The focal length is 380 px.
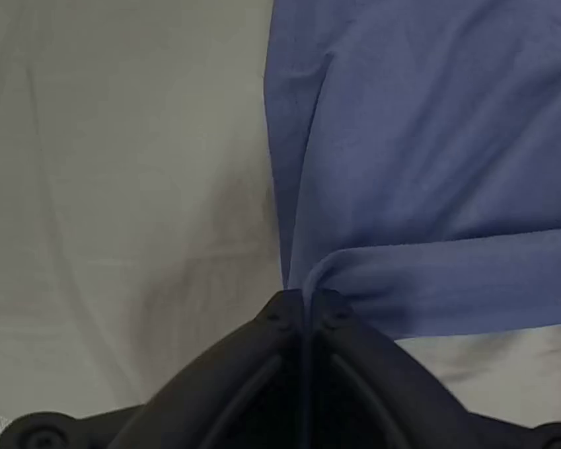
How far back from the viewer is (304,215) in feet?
0.610

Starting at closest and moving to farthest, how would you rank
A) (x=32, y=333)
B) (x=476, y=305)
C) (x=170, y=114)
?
1. (x=476, y=305)
2. (x=32, y=333)
3. (x=170, y=114)

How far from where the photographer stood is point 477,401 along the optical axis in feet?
0.489

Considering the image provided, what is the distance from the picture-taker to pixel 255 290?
17.7 cm

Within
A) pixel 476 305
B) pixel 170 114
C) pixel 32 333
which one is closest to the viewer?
pixel 476 305

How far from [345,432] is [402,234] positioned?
4.58 inches

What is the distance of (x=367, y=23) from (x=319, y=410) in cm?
25.2

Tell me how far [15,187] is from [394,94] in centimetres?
25.0

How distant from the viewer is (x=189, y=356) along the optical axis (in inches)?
6.53

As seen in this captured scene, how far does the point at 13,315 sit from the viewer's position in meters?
0.172

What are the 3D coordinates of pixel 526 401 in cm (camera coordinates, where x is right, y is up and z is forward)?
(11.4, -9.3, 14.6)

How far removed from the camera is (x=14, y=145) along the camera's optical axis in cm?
21.7

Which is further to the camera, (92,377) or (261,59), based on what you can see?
(261,59)

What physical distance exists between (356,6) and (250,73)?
10.8 cm

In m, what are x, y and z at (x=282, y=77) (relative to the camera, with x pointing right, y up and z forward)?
(0.001, 0.094, 0.228)

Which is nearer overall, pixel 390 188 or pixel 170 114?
pixel 390 188

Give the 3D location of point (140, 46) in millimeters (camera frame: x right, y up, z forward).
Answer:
(-109, 128, 247)

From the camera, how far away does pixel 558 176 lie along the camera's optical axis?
183mm

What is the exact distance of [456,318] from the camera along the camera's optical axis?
14.9cm

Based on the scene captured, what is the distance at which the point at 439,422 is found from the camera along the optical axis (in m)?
0.060

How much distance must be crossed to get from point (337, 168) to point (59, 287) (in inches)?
6.40

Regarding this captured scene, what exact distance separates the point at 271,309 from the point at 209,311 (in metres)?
0.076

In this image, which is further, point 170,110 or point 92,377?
point 170,110
